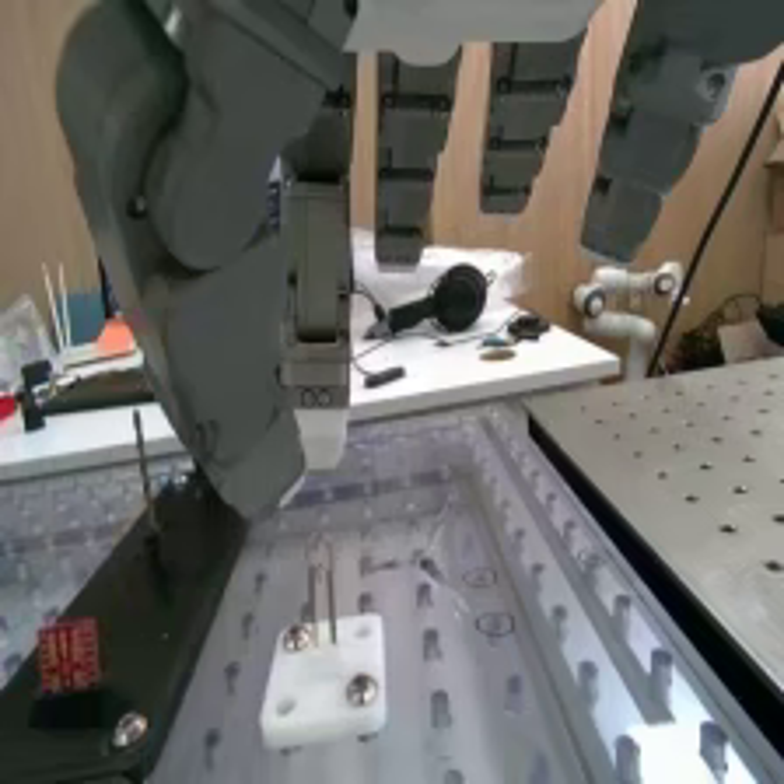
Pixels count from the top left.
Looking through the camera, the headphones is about 94.9 cm away.
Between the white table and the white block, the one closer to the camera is the white block.
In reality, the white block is 3.9 cm wide.
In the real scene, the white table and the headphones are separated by 26.4 cm, point to point.
